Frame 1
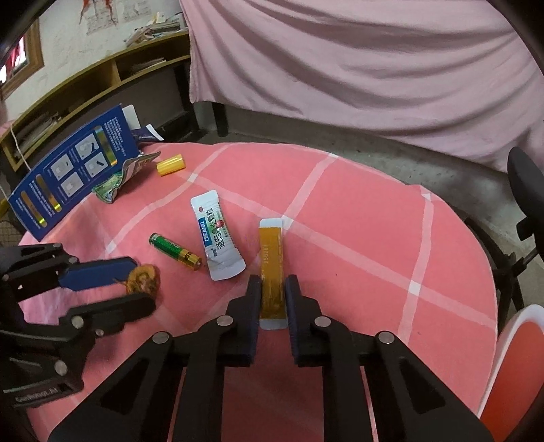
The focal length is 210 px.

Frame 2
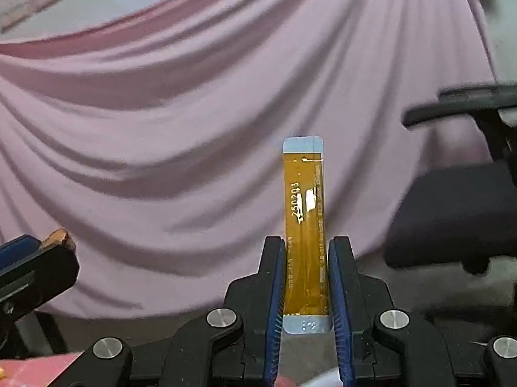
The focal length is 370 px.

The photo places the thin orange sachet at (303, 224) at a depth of 12.3 centimetres.
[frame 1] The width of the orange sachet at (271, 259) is 1.3 centimetres.
